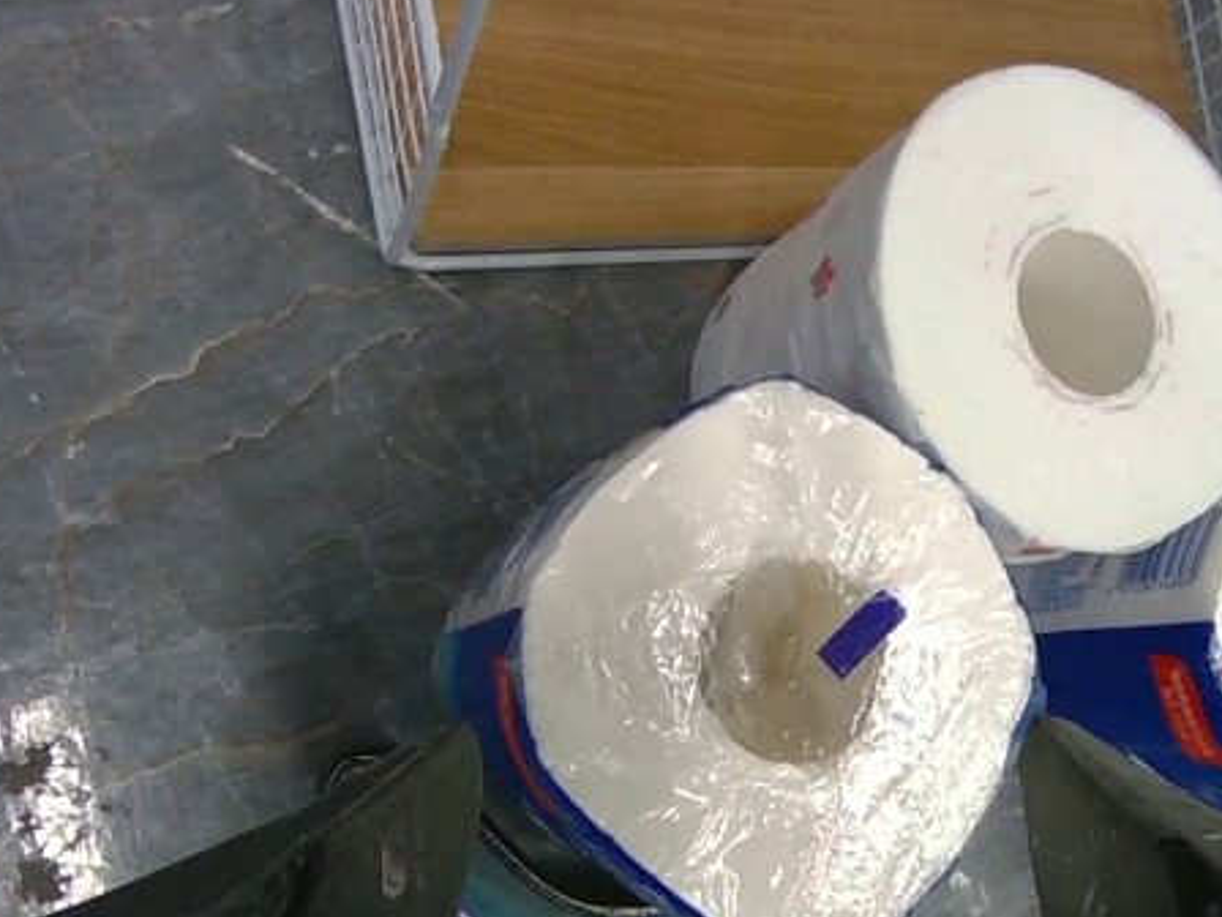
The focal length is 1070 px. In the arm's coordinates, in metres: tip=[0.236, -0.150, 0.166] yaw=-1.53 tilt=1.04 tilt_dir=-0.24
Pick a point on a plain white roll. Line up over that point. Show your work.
Plain white roll: at (1026, 285)
Where the gripper would land: (643, 744)
Gap right in the picture ≈ 0.086 m
Gap up in the picture ≈ 0.098 m
Picture right, in the arm's axes = (cos(yaw), sin(yaw)) = (cos(-1.53), sin(-1.53)) = (0.041, -0.999)
Picture up, in the arm's axes = (-sin(yaw), cos(yaw)) = (0.999, 0.041)
Move = gap right × picture right + gap up × picture up = 0.086 × (0.041, -0.999) + 0.098 × (0.999, 0.041) = (0.101, -0.082) m
New position = tip + move = (0.236, -0.150) + (0.101, -0.082) = (0.337, -0.232) m
Distance to move = √(0.101² + (-0.082)²) = 0.130 m
Lined up to begin with (within 0.02 m)? 0.130 ≥ 0.02, so no
